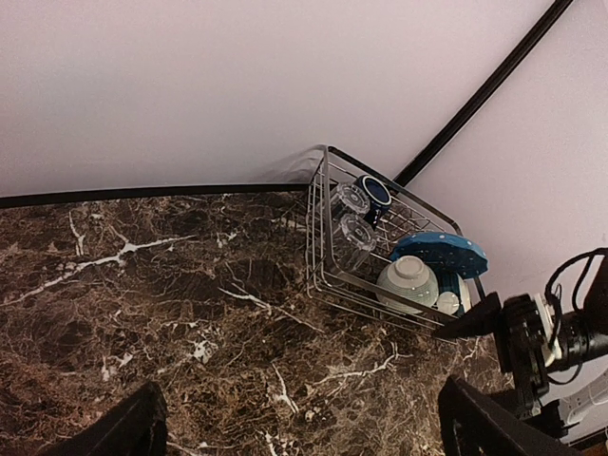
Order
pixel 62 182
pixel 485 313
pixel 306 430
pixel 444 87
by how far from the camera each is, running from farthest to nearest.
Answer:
pixel 444 87 > pixel 62 182 > pixel 306 430 > pixel 485 313

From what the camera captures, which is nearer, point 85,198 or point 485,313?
point 485,313

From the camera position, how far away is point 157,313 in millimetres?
356

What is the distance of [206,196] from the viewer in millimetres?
520

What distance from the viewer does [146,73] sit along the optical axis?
0.328m

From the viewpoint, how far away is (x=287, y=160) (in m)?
0.620

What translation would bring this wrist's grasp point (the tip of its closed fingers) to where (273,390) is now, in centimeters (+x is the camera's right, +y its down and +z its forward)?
(-3.1, 14.6, 27.9)

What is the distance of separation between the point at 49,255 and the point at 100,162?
14.8 cm

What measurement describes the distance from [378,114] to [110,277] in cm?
57.4

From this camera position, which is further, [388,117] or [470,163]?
[470,163]

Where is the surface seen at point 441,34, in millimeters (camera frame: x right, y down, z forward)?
(276, -369, 501)

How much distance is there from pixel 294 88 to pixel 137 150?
9.99 inches

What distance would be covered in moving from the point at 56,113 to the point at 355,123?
1.737 feet

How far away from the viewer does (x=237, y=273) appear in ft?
1.503

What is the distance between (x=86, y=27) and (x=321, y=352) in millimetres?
501

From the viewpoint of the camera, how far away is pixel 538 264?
693 mm

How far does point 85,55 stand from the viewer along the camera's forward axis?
264 millimetres

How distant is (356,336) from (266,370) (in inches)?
6.94

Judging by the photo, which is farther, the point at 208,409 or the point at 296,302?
the point at 296,302

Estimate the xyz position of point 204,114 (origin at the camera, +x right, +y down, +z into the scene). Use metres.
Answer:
(-0.129, -0.162, 0.430)

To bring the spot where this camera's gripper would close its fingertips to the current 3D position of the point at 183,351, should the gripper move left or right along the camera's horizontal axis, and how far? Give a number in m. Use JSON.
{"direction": "left", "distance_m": 0.132}

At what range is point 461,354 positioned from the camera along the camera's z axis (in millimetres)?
613

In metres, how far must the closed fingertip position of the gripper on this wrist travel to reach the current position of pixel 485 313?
0.256

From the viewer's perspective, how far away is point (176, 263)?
0.414m

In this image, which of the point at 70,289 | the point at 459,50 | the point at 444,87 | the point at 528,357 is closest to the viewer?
the point at 528,357

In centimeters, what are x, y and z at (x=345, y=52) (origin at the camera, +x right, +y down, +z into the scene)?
(7.7, -27.4, 45.2)

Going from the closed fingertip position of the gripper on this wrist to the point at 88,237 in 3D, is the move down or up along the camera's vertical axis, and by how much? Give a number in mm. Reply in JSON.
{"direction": "up", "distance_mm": 44}
